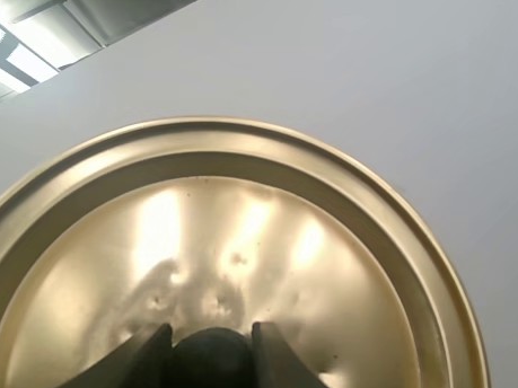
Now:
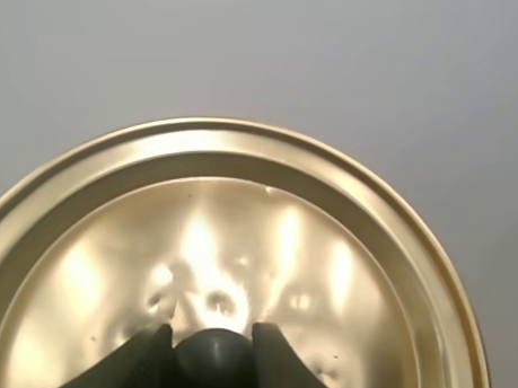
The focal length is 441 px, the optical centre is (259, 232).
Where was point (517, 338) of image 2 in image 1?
out of view
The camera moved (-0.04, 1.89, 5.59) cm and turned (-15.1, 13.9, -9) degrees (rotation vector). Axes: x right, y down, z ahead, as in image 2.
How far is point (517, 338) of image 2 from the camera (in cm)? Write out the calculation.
In image 1: out of view, so can't triangulate
Depth by eye ≈ 46.0 cm
